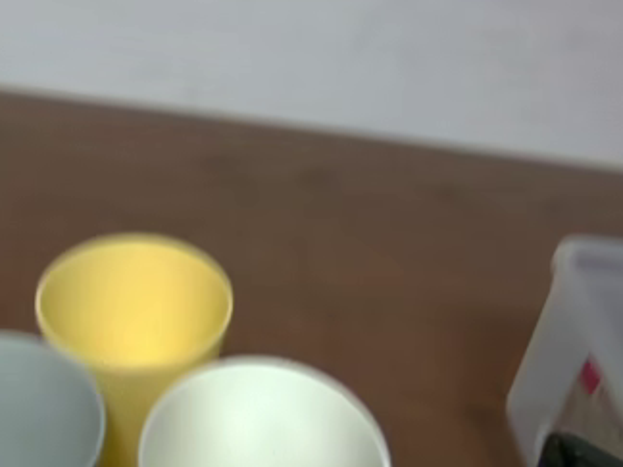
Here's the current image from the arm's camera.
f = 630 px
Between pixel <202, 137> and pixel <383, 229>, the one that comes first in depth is pixel <383, 229>.
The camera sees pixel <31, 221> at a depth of 40 centimetres.
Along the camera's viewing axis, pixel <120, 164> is 49 centimetres out.
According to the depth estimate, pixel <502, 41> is 57 centimetres from the camera.
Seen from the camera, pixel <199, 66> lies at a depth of 56 centimetres.
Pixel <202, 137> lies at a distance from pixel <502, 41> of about 27 centimetres.
